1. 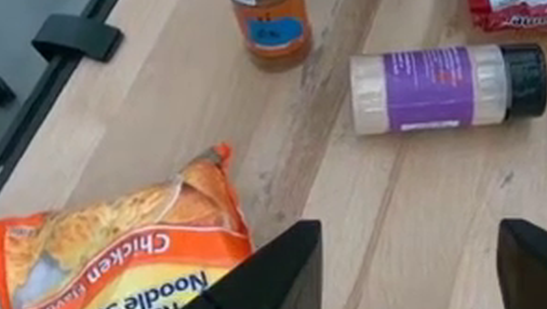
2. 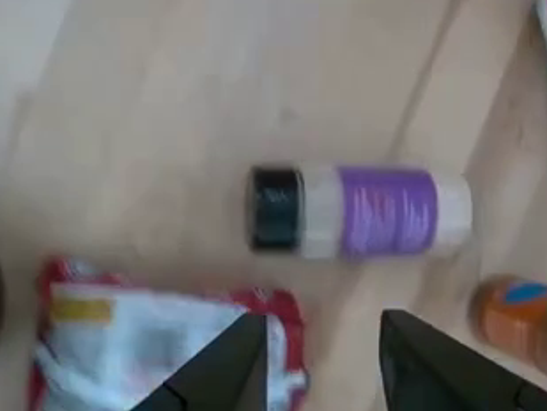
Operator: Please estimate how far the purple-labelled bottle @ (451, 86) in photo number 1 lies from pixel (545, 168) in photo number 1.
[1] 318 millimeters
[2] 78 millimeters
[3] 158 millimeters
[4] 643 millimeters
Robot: 2
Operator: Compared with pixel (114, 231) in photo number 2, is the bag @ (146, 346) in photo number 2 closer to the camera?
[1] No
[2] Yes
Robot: 2
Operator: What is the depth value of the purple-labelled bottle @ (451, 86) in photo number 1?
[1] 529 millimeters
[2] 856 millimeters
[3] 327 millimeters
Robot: 3
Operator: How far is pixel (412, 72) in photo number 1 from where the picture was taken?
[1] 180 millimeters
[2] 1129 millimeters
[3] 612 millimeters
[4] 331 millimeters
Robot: 4
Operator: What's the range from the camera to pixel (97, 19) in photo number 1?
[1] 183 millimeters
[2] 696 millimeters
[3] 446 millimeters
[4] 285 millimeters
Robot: 3
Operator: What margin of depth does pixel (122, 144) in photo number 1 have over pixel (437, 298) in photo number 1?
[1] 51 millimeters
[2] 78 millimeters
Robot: 2
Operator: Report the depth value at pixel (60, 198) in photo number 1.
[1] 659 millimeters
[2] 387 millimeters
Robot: 2
